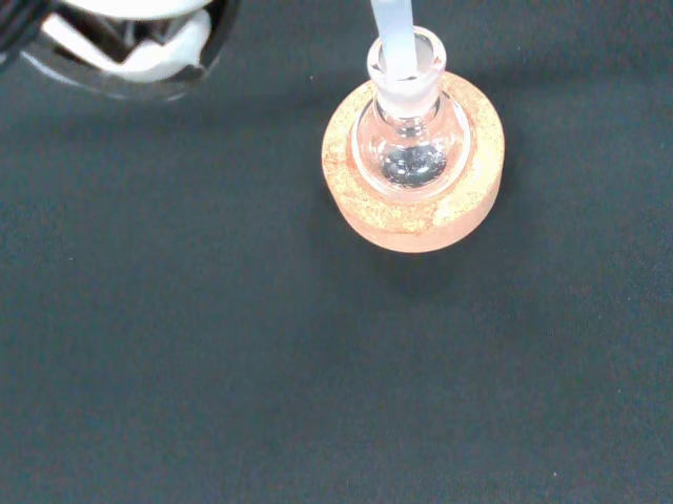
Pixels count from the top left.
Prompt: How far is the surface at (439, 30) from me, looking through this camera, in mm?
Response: 327mm

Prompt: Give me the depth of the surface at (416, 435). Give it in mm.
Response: 270mm

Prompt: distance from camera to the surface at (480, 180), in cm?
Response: 26.8cm

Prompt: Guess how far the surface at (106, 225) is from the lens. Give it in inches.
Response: 12.7in

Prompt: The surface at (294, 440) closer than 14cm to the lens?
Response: nope

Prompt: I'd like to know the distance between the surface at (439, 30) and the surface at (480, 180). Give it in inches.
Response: 4.0in

